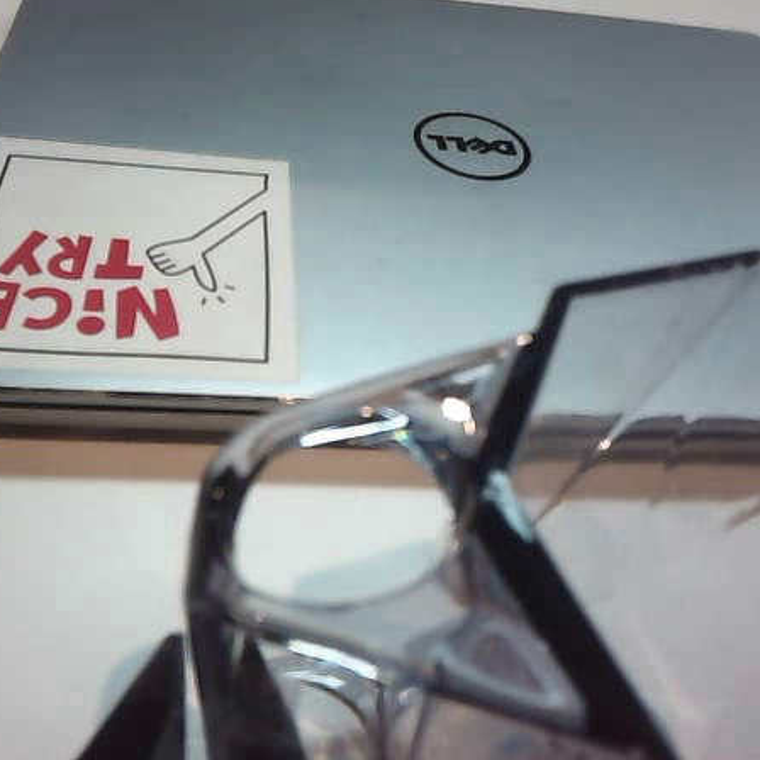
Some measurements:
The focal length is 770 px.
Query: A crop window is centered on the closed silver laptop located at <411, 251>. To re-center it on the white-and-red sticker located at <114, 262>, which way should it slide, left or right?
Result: left
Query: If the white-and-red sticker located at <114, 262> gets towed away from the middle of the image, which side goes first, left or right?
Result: left
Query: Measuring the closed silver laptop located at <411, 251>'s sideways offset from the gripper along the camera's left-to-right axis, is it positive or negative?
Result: positive
